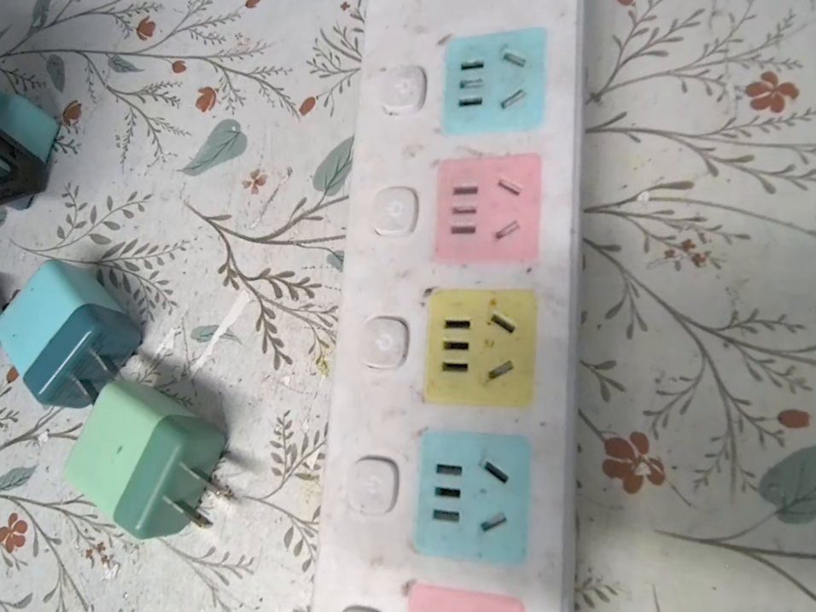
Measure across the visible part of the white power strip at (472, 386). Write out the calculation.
Actual span ≈ 7.5 cm
Opposite edges: (335, 381), (573, 391)
Span in pixels = √((573 − 335)² + (391 − 381)²) = 238 px
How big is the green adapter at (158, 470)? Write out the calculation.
Actual span ≈ 5.1 cm
Opposite edges: (80, 431), (203, 492)
Span in pixels = √((203 − 80)² + (492 − 431)²) = 137 px
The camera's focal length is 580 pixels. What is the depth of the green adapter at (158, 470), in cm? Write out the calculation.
Distance from the camera = focal length × actual span / span in pixels = 580 × 5.1 / 137 = 21.6 cm
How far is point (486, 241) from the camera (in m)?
0.183
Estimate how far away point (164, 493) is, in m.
0.207
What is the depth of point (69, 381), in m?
0.233
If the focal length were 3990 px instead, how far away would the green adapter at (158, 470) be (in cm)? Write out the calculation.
Distance from the camera = focal length × actual span / span in pixels = 3990 × 5.1 / 137 = 148.5 cm
